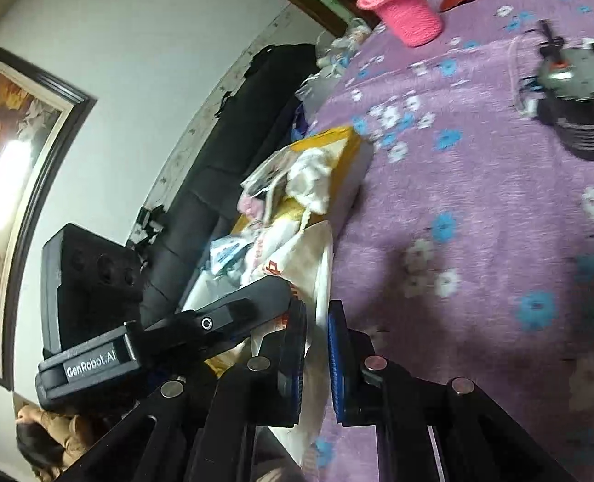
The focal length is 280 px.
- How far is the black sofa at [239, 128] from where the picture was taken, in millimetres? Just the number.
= 1244
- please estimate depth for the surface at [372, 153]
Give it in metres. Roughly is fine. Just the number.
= 0.31
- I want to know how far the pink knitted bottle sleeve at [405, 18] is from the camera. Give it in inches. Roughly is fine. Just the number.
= 12
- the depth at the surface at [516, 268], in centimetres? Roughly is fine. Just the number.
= 14
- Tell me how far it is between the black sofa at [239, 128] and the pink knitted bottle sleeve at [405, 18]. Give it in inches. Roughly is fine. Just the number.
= 42
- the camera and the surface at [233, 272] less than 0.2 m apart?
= No
